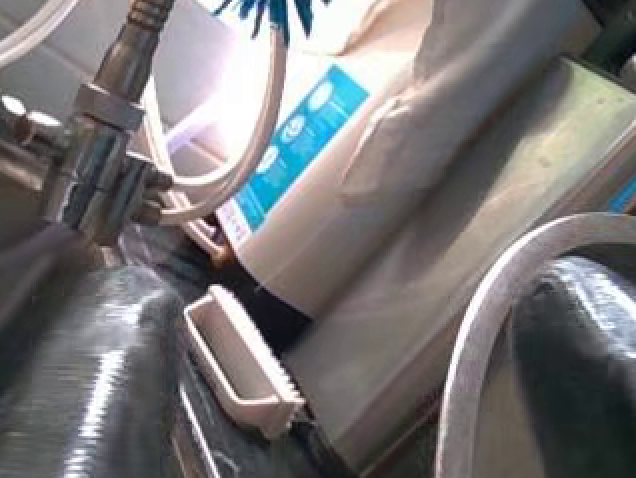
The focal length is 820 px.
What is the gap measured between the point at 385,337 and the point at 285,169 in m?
0.123

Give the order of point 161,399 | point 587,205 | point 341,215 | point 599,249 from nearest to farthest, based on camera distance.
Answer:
point 161,399
point 599,249
point 587,205
point 341,215

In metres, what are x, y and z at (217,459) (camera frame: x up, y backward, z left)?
(-0.090, -0.319, 0.041)

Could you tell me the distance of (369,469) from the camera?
0.379 metres

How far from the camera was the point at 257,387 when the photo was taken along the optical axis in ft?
1.198

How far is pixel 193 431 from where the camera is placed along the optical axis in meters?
0.326

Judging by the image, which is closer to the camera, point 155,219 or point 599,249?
point 599,249

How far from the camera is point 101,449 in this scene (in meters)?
0.063

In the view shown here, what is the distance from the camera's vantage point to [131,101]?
285 mm

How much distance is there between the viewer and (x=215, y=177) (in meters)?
0.340

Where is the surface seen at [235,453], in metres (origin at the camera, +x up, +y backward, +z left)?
(-0.091, -0.332, 0.035)

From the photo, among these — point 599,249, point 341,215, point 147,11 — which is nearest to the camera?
point 599,249

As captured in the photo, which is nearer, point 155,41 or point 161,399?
point 161,399

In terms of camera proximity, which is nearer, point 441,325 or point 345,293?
point 441,325

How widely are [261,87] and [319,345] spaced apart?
13.8 cm

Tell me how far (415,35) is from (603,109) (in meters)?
0.105

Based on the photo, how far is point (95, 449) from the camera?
2.47 inches

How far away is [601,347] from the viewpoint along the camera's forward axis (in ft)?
0.252

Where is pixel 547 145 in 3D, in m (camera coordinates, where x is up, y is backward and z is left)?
(0.045, -0.379, -0.109)

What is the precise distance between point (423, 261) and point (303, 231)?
7.3cm

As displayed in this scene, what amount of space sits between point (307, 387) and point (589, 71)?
0.209 metres

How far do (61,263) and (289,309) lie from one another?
0.432 feet

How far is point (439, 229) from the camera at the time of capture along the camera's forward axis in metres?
0.397
